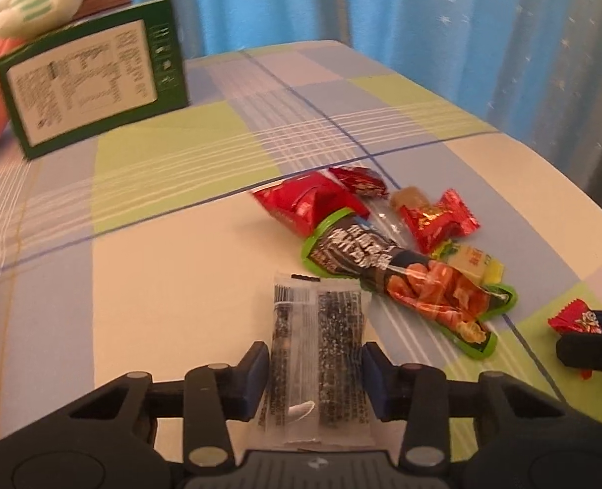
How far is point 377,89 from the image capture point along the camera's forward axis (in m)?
0.398

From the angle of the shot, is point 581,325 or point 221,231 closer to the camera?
point 581,325

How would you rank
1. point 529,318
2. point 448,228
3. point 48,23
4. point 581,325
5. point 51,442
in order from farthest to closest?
point 48,23, point 448,228, point 529,318, point 581,325, point 51,442

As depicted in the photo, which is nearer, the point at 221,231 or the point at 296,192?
the point at 296,192

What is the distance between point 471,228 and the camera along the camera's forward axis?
0.218 m

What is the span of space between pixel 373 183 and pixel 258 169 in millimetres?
94

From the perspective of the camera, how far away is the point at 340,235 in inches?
7.97

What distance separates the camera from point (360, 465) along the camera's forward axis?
0.056 m

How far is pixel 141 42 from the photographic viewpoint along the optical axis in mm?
311

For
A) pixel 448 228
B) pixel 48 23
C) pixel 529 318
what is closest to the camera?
pixel 529 318

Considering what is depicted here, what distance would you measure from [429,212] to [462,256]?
1.40 inches

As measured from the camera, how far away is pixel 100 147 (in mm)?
326

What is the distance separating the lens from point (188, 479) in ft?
0.174

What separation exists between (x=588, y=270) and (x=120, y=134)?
0.435 meters

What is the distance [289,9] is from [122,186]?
536mm

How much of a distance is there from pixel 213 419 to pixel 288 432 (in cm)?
6.6

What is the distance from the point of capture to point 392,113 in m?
0.350

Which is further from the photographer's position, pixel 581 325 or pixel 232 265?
pixel 232 265

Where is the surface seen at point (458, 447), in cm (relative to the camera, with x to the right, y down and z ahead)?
(6.7, 8.7, 13.1)

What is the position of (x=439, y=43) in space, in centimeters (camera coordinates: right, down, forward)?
(27.3, -41.2, 63.4)

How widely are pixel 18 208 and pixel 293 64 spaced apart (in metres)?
0.389

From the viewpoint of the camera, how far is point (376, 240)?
199 mm

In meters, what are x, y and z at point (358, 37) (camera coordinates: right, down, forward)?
(0.110, -0.414, 0.648)
